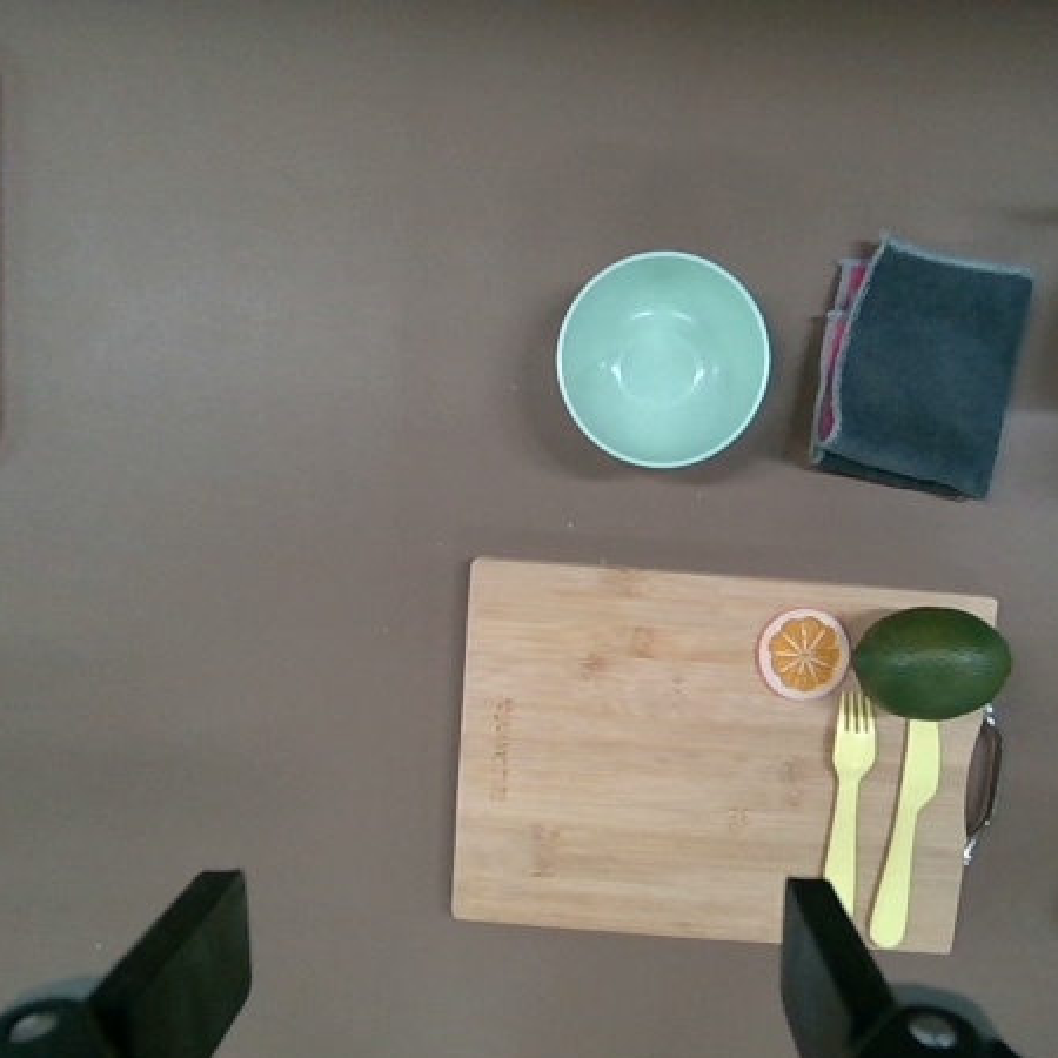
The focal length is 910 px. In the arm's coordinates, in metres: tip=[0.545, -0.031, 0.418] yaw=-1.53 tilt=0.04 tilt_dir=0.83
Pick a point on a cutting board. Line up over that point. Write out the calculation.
Cutting board: pixel (626, 753)
Spot straight below the gripper: (578, 604)
Gap right in the picture ≈ 0.030 m
Gap up in the picture ≈ -0.095 m
Picture right, in the arm's axes = (cos(yaw), sin(yaw)) = (cos(-1.53), sin(-1.53)) = (0.041, -0.999)
Picture up, in the arm's axes = (-sin(yaw), cos(yaw)) = (0.999, 0.041)
Move = gap right * picture right + gap up * picture up = 0.030 * (0.041, -0.999) + (-0.095) * (0.999, 0.041) = (-0.094, -0.034) m
Goal = tip + move = (0.545, -0.031) + (-0.094, -0.034) = (0.451, -0.065) m
Length of the move = sqrt((-0.094)^2 + (-0.034)^2) = 0.100 m
Lined up before the move (within 0.02 m)? 0.100 >= 0.02, so no
